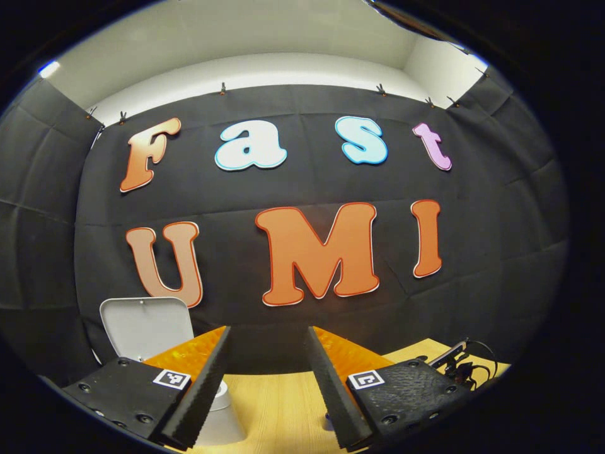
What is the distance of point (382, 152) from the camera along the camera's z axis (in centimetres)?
68.5

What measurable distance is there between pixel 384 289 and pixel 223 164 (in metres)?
0.739

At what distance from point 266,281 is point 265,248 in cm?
11.5

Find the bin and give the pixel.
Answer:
(225,413)

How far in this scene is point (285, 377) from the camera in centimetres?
56.3

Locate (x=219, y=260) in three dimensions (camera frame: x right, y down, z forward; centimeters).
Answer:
(-24.6, 11.6, 56.0)

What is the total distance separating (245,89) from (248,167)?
0.506 m

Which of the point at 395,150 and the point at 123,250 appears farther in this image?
the point at 395,150

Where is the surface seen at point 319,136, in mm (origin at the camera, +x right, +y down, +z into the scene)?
(71, -360, 649)

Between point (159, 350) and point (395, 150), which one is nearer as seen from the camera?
point (159, 350)

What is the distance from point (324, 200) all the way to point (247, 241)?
0.904ft

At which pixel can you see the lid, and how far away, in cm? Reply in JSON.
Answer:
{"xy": [146, 328], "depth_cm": 29.1}

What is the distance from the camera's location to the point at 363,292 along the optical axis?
61.5cm

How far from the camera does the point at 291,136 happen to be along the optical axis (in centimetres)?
65.1

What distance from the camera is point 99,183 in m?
0.521

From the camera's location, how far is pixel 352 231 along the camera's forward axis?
0.616 meters

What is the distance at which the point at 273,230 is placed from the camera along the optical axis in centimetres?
58.2

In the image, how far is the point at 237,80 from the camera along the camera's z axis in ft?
2.407
